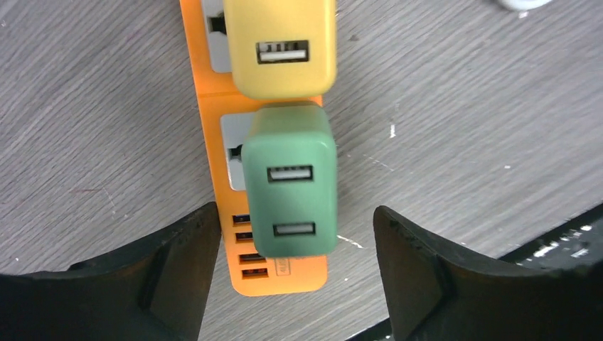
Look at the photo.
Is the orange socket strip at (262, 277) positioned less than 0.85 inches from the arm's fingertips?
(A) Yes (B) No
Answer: B
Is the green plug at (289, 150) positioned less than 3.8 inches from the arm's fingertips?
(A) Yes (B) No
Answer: A
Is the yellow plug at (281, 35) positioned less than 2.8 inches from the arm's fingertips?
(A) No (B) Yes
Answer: A
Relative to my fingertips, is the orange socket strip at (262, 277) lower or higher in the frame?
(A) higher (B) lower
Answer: B
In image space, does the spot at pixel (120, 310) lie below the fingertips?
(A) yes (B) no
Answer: A
